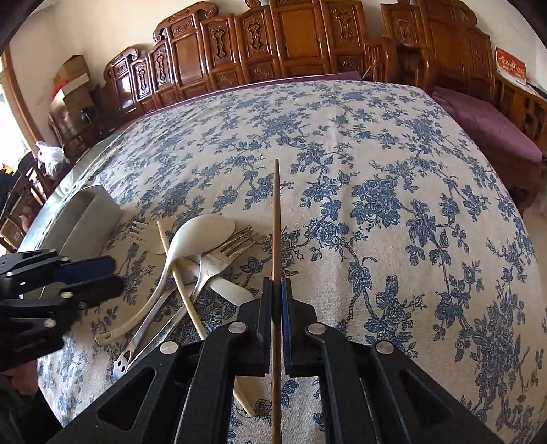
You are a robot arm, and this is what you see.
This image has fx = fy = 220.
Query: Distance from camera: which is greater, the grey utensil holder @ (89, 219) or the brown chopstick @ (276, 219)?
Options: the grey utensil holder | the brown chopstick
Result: the grey utensil holder
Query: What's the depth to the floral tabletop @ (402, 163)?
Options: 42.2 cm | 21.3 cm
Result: 21.3 cm
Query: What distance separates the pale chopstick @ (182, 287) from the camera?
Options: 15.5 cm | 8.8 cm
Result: 15.5 cm
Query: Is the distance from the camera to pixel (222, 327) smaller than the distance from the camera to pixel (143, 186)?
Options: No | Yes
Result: Yes
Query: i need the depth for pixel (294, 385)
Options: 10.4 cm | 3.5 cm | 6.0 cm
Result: 10.4 cm
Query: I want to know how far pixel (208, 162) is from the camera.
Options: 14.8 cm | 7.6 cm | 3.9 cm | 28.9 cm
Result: 28.9 cm
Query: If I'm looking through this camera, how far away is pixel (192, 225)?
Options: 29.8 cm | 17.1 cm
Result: 17.1 cm
